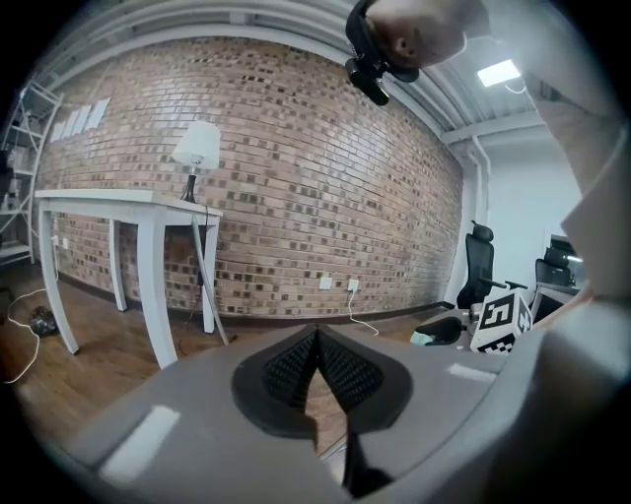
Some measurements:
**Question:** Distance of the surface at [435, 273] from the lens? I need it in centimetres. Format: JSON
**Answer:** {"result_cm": 164.4}

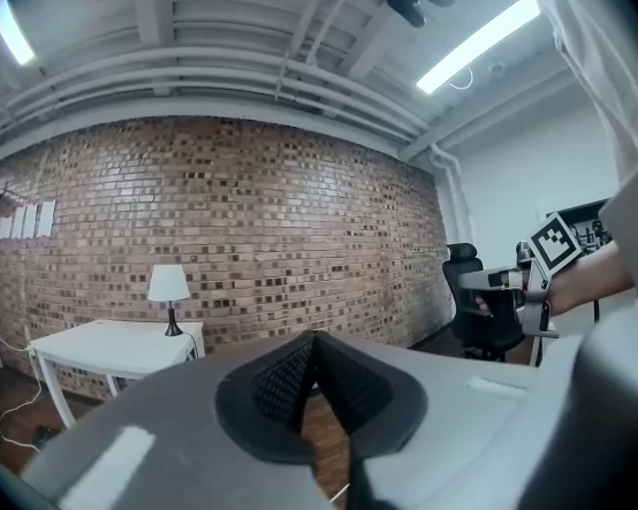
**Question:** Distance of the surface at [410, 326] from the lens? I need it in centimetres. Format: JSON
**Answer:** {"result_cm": 175.1}

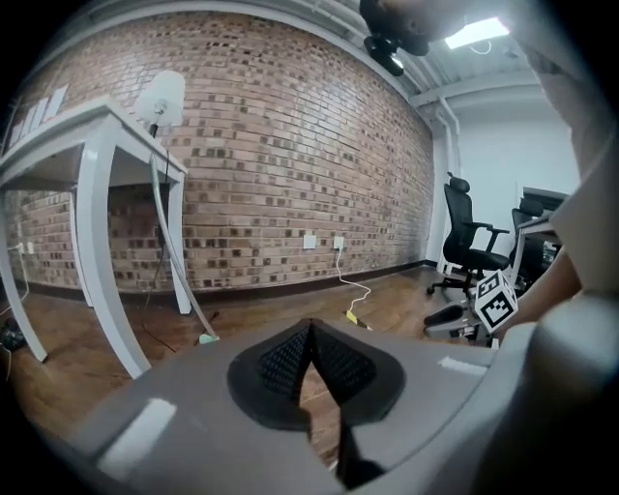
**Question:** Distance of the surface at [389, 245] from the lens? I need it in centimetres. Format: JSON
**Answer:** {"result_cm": 144.6}

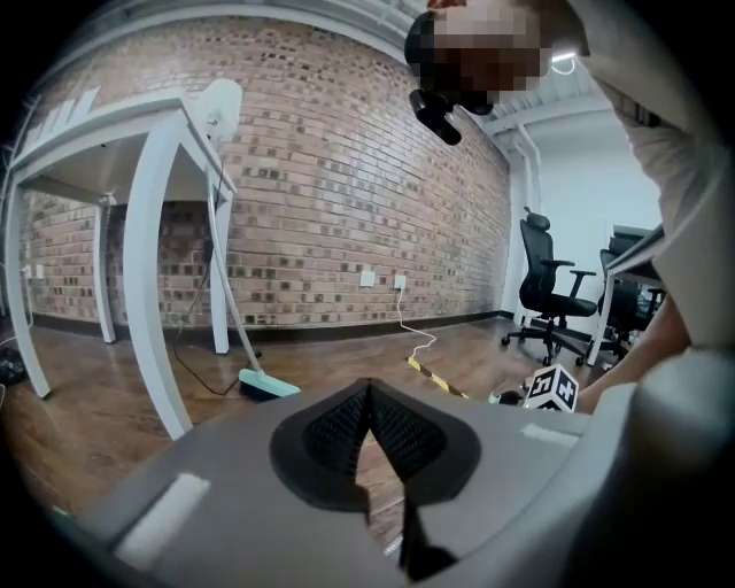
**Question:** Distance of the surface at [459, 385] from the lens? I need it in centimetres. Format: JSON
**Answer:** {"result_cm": 65.4}

